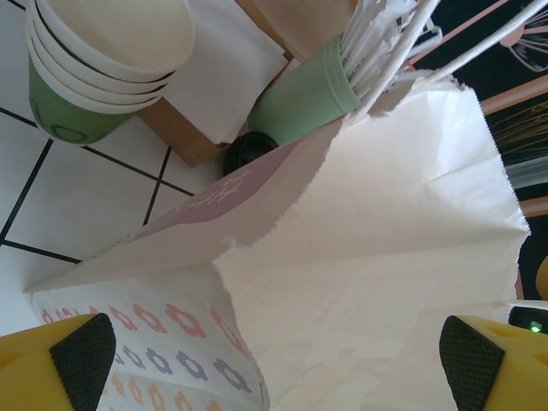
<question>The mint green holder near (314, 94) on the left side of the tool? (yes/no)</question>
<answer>no</answer>
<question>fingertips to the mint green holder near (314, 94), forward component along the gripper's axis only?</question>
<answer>0.313 m</answer>
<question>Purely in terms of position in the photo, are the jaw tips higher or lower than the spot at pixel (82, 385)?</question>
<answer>higher</answer>
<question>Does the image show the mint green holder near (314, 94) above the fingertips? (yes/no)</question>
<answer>yes</answer>
